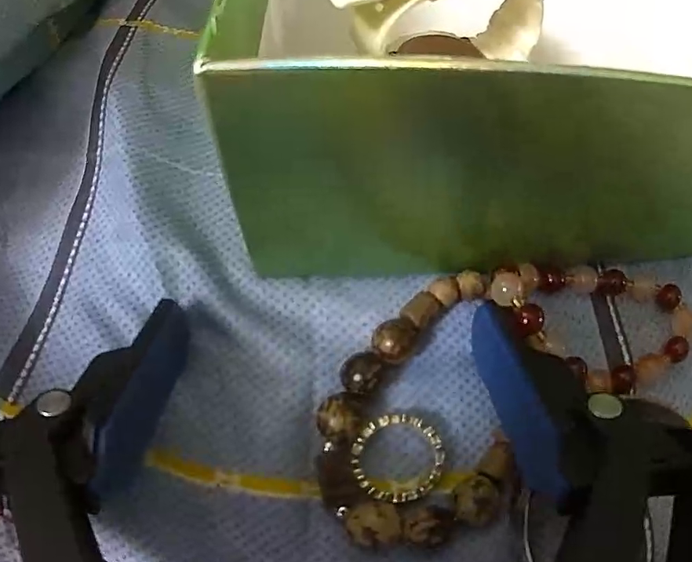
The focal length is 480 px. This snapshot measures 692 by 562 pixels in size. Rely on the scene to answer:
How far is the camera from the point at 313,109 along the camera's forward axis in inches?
2.89

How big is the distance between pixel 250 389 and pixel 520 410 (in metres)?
0.062

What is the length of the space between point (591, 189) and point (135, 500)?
123 millimetres

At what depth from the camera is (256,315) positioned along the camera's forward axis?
0.398ft

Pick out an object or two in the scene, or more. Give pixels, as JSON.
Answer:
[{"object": "brown bead bracelet", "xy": [406, 441]}]

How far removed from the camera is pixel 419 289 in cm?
12.7

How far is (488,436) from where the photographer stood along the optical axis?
0.359 ft

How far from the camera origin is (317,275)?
126 mm

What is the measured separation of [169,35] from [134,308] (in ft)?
0.374

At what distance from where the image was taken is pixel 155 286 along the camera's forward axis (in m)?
0.123

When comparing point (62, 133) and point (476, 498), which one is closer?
point (476, 498)

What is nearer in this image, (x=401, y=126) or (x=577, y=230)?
(x=401, y=126)

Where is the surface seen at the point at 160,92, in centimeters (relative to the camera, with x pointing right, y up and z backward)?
(-6.5, 6.4, -15.0)

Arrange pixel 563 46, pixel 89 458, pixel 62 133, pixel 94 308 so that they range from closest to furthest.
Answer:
pixel 89 458 < pixel 94 308 < pixel 62 133 < pixel 563 46

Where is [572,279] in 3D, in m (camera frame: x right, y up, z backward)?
(0.064, -0.002, -0.126)

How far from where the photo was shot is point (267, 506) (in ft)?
0.328

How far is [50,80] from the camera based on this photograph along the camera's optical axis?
153 millimetres

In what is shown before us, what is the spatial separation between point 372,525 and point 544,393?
46mm
